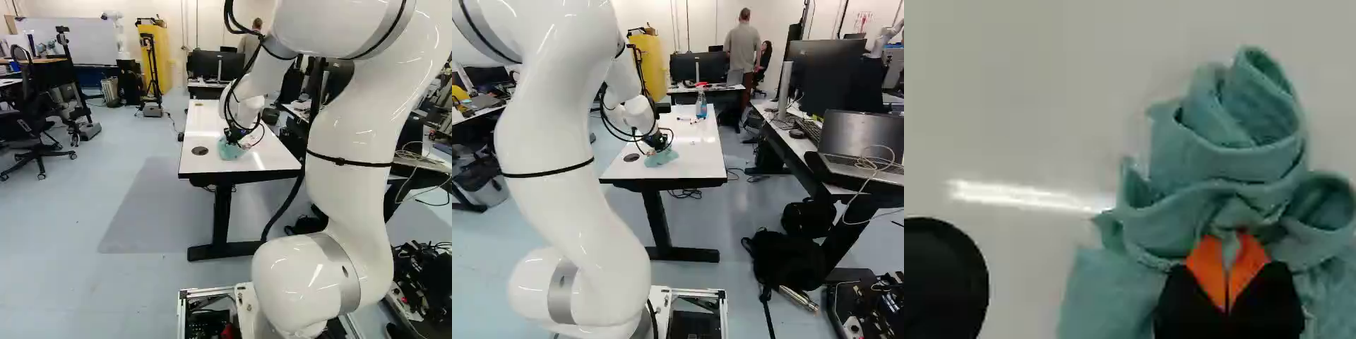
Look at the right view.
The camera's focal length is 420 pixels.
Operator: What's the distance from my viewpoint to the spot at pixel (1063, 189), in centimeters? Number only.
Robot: 24.5
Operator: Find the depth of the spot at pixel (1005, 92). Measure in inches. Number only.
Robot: 10.7
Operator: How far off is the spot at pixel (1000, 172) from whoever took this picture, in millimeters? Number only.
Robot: 257
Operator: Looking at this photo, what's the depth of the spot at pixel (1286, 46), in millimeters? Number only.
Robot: 243
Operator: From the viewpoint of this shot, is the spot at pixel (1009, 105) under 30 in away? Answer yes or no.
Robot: Yes
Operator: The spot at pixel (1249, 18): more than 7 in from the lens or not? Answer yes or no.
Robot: Yes
